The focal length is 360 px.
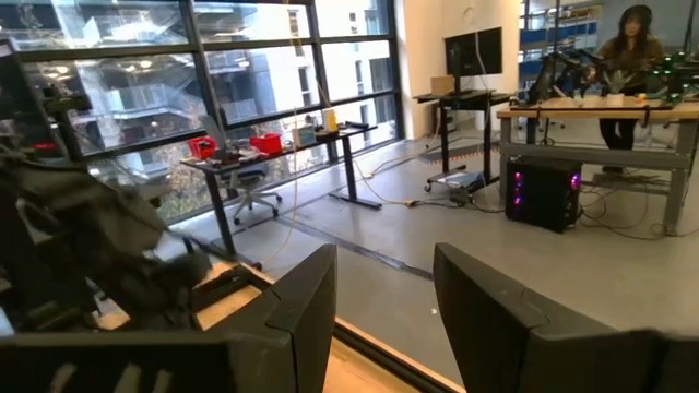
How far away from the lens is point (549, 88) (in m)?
3.08

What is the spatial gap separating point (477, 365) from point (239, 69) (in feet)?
14.52

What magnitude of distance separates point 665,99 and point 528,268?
162.8 centimetres

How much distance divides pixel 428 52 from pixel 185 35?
340.4cm

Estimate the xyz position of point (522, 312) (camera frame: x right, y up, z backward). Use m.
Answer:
(0.030, -0.021, -0.063)

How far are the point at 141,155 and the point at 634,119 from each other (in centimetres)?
434.1

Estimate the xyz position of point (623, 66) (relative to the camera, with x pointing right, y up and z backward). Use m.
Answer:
(2.118, 1.046, -2.774)

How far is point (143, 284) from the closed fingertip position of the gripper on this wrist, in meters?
0.40

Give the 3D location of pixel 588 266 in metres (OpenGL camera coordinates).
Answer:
(1.475, -0.442, -2.228)

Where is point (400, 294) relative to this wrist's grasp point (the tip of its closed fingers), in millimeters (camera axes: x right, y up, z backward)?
(261, -581, -2078)

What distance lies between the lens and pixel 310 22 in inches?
177.09

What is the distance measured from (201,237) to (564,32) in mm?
4540

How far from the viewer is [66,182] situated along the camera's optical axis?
402mm

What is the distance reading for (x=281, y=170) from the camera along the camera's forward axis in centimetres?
437.0

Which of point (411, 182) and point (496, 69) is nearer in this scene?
point (496, 69)

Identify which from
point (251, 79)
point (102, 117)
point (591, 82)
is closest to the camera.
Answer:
point (591, 82)

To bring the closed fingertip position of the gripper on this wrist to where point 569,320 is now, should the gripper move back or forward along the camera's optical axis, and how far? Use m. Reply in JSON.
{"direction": "back", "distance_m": 0.049}

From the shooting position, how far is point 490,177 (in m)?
3.70

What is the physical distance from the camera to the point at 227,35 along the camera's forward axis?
151.62 inches

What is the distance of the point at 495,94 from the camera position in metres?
3.27

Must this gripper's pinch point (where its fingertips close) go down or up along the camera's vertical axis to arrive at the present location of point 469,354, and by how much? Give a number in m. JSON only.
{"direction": "down", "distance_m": 0.017}

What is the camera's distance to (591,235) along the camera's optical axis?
258.2 cm

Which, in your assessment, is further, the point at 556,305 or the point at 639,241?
the point at 639,241

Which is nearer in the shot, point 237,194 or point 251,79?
point 237,194

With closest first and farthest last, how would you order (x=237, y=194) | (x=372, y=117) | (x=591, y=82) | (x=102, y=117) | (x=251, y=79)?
1. (x=591, y=82)
2. (x=102, y=117)
3. (x=237, y=194)
4. (x=251, y=79)
5. (x=372, y=117)

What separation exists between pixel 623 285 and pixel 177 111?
157.92 inches

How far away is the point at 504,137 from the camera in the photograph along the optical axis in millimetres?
3158
